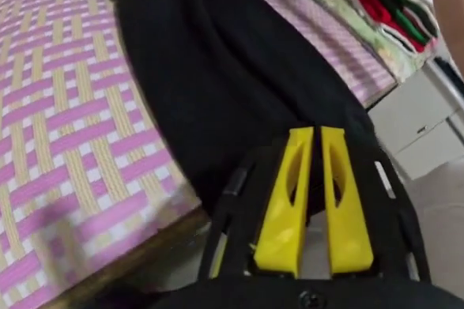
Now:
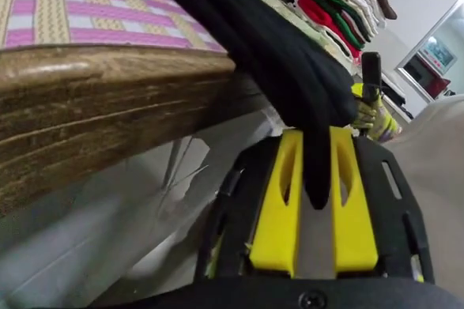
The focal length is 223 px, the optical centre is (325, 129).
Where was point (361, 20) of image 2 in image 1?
[427, 15]
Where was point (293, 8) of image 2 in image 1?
out of view
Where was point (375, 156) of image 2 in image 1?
on the gripper
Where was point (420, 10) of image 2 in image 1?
out of view
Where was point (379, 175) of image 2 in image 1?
on the gripper
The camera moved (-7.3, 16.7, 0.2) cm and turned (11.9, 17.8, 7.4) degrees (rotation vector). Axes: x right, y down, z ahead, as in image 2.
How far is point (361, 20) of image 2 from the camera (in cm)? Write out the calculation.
Match in image 1: (427, 15)
Lens distortion: too large to triangulate
Depth by eye ≈ 82.7 cm
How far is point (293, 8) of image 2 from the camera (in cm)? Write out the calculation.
Match in image 1: out of view, so can't triangulate
Depth by eye ≈ 79.7 cm
